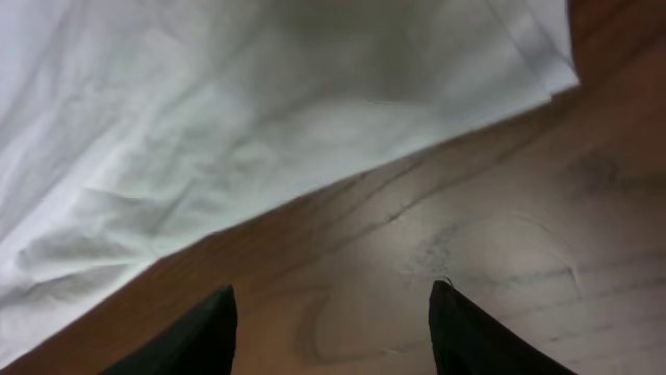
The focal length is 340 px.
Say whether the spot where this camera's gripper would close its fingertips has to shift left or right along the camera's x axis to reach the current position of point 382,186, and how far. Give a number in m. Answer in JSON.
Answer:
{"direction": "right", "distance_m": 0.023}

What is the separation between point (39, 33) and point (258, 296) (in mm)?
169

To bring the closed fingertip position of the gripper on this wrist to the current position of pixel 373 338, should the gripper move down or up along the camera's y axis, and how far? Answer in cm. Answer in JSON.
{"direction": "down", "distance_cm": 4.8}

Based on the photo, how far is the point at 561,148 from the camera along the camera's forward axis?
122mm

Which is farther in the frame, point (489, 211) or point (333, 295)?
point (333, 295)

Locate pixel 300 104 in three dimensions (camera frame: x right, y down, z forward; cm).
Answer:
(-1.2, -3.4, 14.0)

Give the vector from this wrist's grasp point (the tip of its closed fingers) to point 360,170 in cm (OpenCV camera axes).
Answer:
(1.3, -4.2, 5.0)

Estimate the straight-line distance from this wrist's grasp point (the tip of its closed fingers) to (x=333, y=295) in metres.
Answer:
0.085

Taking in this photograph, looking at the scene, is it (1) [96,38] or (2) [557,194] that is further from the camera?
(1) [96,38]

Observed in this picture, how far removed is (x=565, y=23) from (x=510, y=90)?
0.025 metres

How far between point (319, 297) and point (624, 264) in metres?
0.134

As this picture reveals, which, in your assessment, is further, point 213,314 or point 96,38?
point 96,38

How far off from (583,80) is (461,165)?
0.048m

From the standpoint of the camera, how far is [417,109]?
129 millimetres

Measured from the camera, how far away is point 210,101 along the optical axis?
0.150 metres

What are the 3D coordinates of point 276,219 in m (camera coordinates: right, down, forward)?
(-0.026, 0.016, 0.166)

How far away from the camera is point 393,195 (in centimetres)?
14.6

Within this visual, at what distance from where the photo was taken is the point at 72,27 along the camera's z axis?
5.98 inches

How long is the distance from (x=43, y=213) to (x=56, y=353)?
0.478ft

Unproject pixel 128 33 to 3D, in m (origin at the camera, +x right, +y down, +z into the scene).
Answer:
(-0.088, -0.067, 0.146)

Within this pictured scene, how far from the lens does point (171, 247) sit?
0.631 ft

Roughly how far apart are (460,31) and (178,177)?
14.3cm

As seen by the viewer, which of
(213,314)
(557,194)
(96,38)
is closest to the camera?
(213,314)

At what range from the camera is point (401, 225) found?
0.151 meters

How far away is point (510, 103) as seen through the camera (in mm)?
120

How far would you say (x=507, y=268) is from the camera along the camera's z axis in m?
0.146

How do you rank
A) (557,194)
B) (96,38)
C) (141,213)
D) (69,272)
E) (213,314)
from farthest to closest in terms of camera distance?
(69,272) > (141,213) > (96,38) > (557,194) > (213,314)
